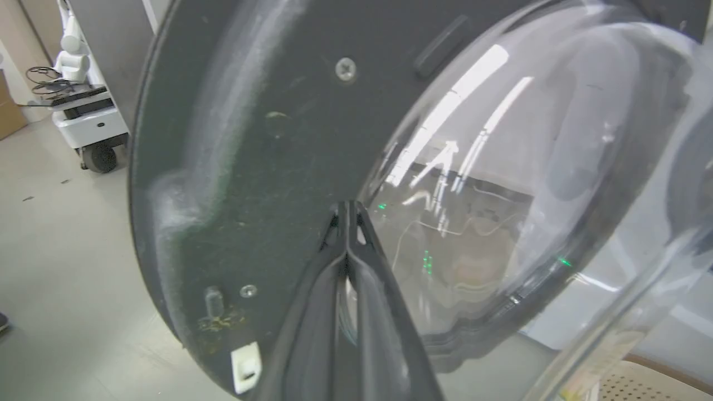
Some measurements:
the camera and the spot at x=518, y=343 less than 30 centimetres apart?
no
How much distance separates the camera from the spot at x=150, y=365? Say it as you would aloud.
fifty-six centimetres
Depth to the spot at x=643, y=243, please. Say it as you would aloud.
thirty-six centimetres
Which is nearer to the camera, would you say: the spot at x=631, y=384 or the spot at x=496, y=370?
the spot at x=631, y=384
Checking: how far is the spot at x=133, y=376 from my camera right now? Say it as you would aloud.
fifty-four centimetres
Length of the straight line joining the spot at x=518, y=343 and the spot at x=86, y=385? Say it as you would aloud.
ninety-two centimetres
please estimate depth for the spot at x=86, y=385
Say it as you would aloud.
fifty-two centimetres
